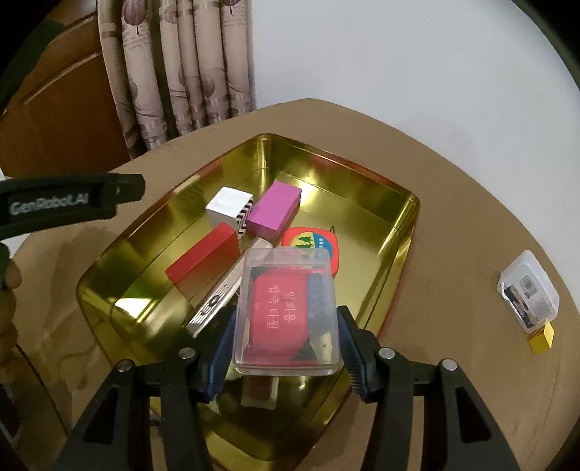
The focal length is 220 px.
Looking at this photo, what's the depth of the spot at <106, 292> (inches)? A rough figure will do. 6 in.
Tell me the distance between the camera and the spot at <318, 63>. Report lengths in inches. A rough figure will do. 17 in.
In this picture, how far from the camera is the spot at <419, 401> (inches)? A rough figure will do. 4 in.
Give an estimate of the distance between the spot at <419, 401> and the spot at <392, 371>. Report lengths in inches. A rough figure will do. 4 in.
